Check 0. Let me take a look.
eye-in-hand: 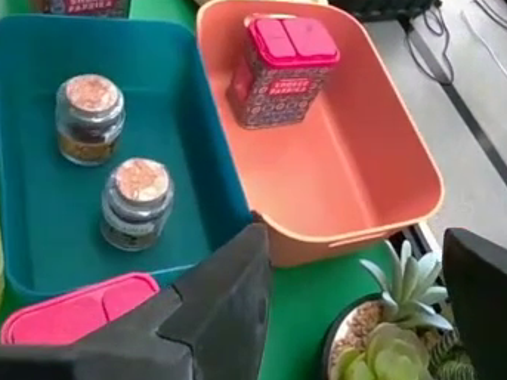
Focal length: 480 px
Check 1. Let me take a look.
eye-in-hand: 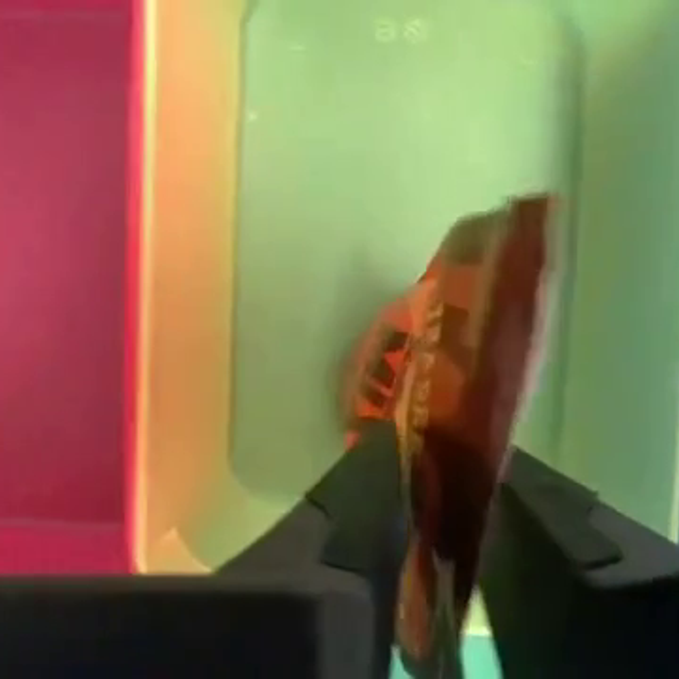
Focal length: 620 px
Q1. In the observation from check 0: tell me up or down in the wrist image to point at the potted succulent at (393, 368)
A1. Down.

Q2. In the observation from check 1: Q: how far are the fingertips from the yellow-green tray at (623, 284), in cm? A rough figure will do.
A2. 10 cm.

